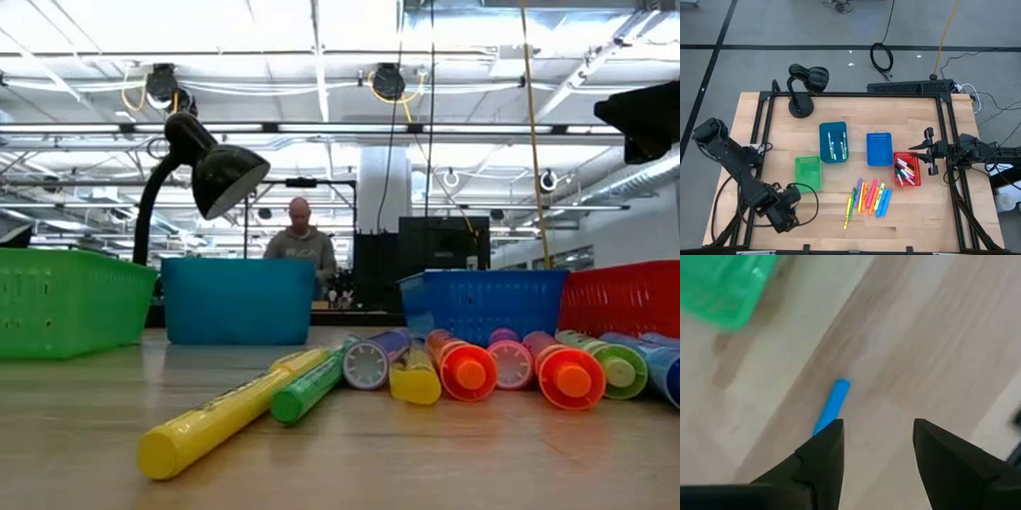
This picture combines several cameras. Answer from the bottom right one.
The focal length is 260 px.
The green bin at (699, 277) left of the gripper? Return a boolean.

True

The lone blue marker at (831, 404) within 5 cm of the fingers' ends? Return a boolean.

False

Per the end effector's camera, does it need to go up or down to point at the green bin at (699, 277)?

Up.

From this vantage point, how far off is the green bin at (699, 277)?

16 cm.

